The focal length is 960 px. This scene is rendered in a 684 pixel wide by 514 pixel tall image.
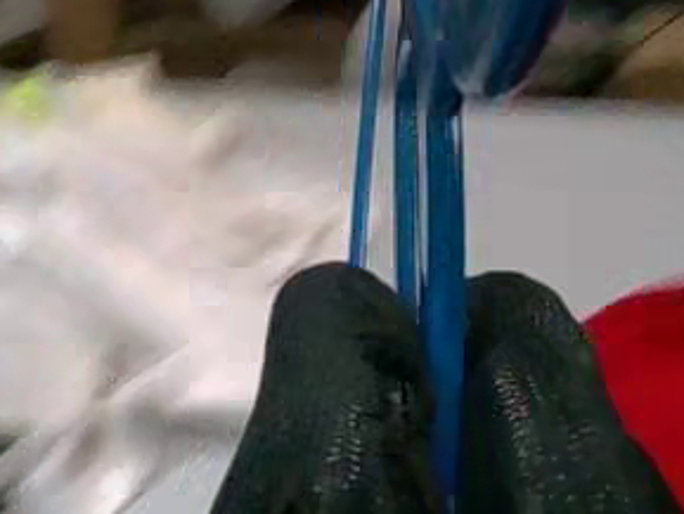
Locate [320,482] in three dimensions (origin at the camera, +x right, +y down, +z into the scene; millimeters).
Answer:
(-2, 15, 63)

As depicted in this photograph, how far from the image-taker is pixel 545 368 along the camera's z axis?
0.250 feet

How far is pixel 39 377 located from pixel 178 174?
195mm

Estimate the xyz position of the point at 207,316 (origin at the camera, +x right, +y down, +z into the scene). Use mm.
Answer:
(-57, 24, 395)

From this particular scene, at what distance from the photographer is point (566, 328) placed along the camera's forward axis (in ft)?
0.274

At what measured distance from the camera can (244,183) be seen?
21.17 inches

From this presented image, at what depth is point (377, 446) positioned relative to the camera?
2.62 inches

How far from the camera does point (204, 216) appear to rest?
0.485 m

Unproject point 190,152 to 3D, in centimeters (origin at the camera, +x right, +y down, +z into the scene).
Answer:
(-8.7, -5.9, 54.0)

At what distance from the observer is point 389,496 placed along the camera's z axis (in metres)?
0.063

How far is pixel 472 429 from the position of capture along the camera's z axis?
2.95 inches

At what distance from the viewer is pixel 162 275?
1.334ft

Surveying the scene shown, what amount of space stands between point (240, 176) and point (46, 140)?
129 millimetres

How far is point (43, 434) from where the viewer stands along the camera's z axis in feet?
1.097
